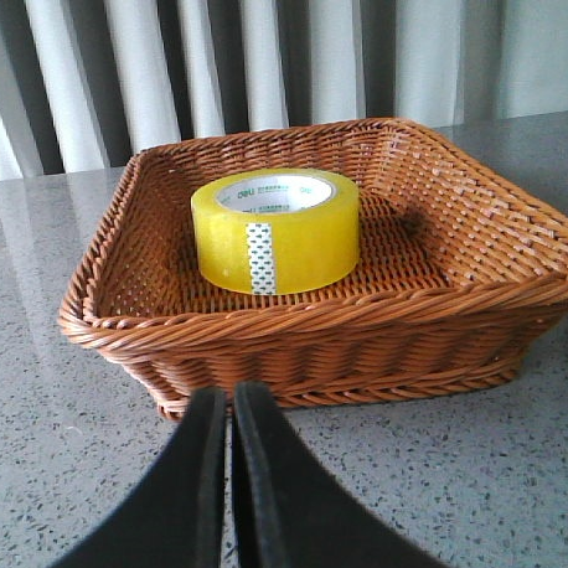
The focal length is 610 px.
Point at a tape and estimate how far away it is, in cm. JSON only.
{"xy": [275, 230], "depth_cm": 36.2}
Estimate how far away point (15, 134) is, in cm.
74.3
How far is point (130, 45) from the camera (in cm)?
71.5
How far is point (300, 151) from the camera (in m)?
0.537
